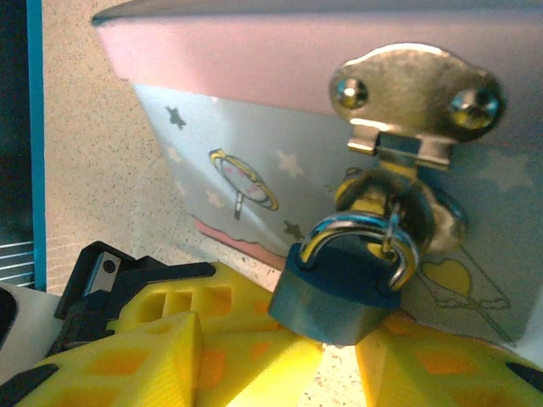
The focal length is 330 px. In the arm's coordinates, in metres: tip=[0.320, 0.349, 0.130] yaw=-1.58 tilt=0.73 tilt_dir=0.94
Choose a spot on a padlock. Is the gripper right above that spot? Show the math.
Padlock: at (334, 294)
Spot straight below the gripper: (277, 330)
Offset right in the picture: about 0.022 m
Offset up in the picture: about 0.017 m
Picture right, in the arm's axes = (cos(yaw), sin(yaw)) = (cos(-1.58), sin(-1.58)) = (-0.009, -1.000)
Picture up, in the arm's axes = (-sin(yaw), cos(yaw)) = (1.000, -0.009)
Move = offset right * picture right + offset up * picture up = 0.022 * (-0.009, -1.000) + 0.017 * (1.000, -0.009) = (0.017, -0.022) m
New position = tip + move = (0.320, 0.349) + (0.017, -0.022) = (0.337, 0.327) m
Length of the move = sqrt(0.017^2 + (-0.022)^2) = 0.028 m
Lined up (within 0.02 m)? 0.028 >= 0.02, so no
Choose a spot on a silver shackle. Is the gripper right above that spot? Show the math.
Silver shackle: at (377, 229)
Spot straight below the gripper: (277, 330)
Offset right in the picture: about 0.031 m
Offset up in the picture: about 0.031 m
Picture right, in the arm's axes = (cos(yaw), sin(yaw)) = (cos(-1.58), sin(-1.58)) = (-0.009, -1.000)
Picture up, in the arm's axes = (-sin(yaw), cos(yaw)) = (1.000, -0.009)
Move = offset right * picture right + offset up * picture up = 0.031 * (-0.009, -1.000) + 0.031 * (1.000, -0.009) = (0.031, -0.031) m
New position = tip + move = (0.320, 0.349) + (0.031, -0.031) = (0.351, 0.318) m
Length of the move = sqrt(0.031^2 + (-0.031)^2) = 0.044 m
Lined up (within 0.02 m)? 0.044 >= 0.02, so no
